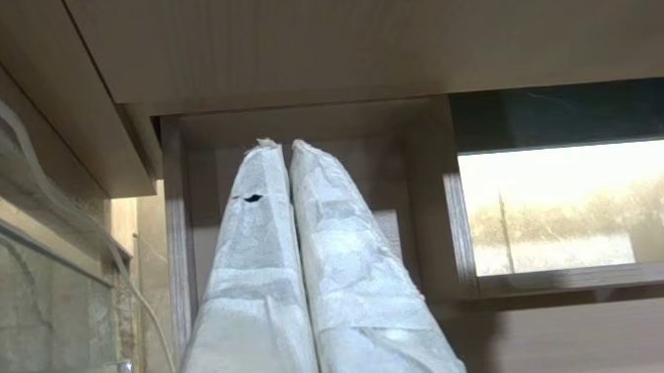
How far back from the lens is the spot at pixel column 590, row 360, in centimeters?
69.1 centimeters.
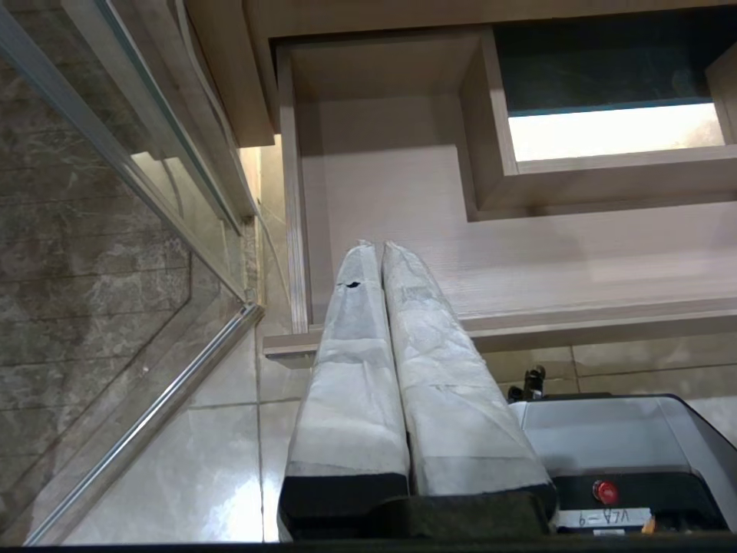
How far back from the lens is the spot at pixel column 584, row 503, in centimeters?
59.4 centimeters.
